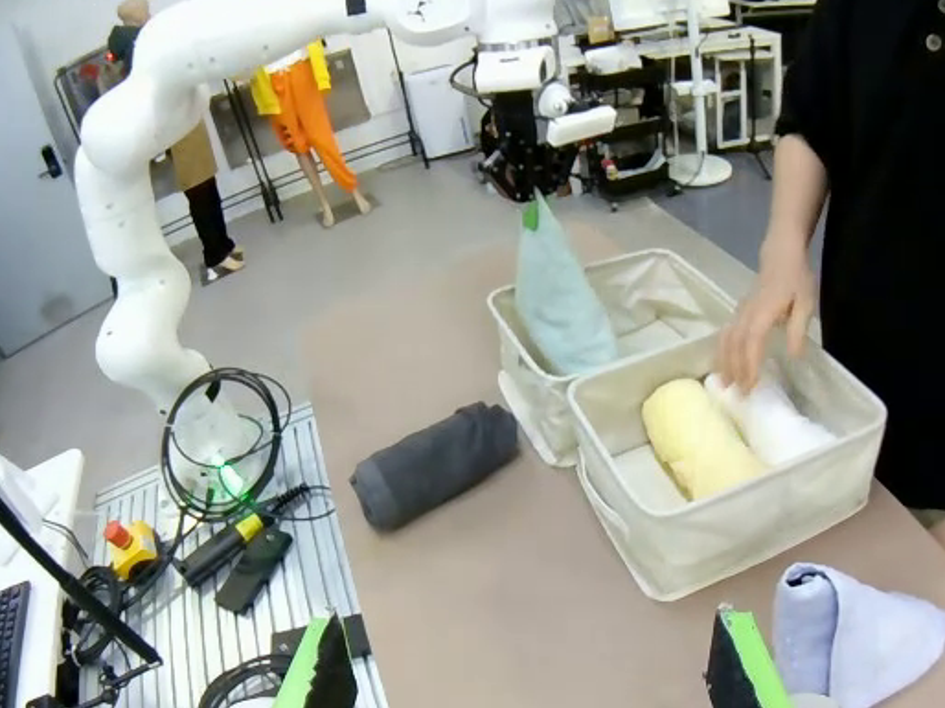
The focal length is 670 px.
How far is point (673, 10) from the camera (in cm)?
274.2
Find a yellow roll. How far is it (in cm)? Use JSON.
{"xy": [703, 453], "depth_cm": 70.1}
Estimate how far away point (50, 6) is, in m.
2.571
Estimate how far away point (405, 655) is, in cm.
65.4
